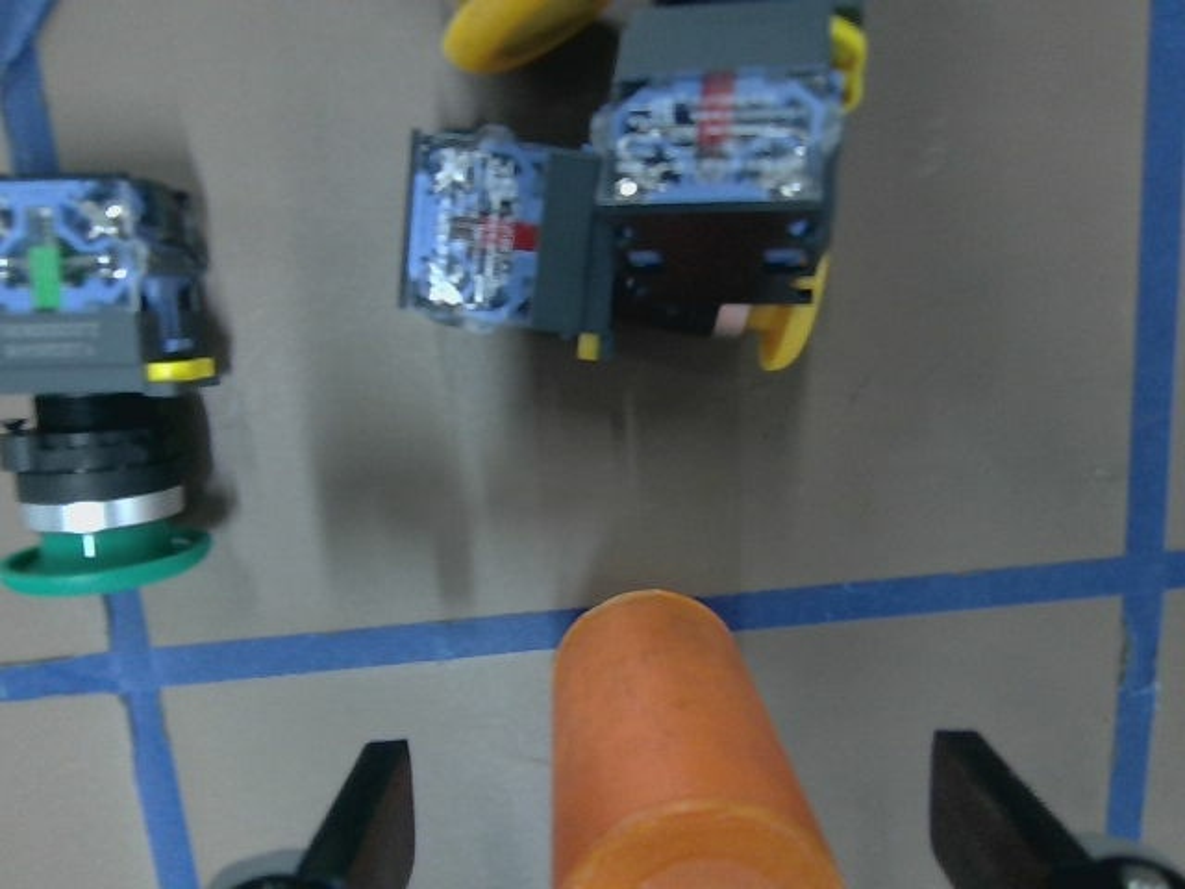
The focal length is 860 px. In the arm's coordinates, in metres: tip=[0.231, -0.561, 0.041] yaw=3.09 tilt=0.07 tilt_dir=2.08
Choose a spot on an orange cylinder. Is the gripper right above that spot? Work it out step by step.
Orange cylinder: at (676, 795)
Spot straight below the gripper: (664, 755)
Gap right in the picture ~ -0.001 m
Gap up in the picture ~ 0.010 m (measured in the arm's xy plane; from this camera angle, the point appears below the landing spot)
Picture right, in the arm's axes = (cos(yaw), sin(yaw)) = (cos(3.09), sin(3.09)) = (-0.999, 0.052)
Picture up, in the arm's axes = (-sin(yaw), cos(yaw)) = (-0.052, -0.999)
Move = gap right * picture right + gap up * picture up = -0.001 * (-0.999, 0.052) + 0.010 * (-0.052, -0.999) = (0.000, -0.010) m
Goal = tip + move = (0.231, -0.561) + (0.000, -0.010) = (0.231, -0.571) m
Length of the move = sqrt(0.000**2 + (-0.010)**2) = 0.010 m
Lined up (within 0.02 m)? 0.010 < 0.02, so yes
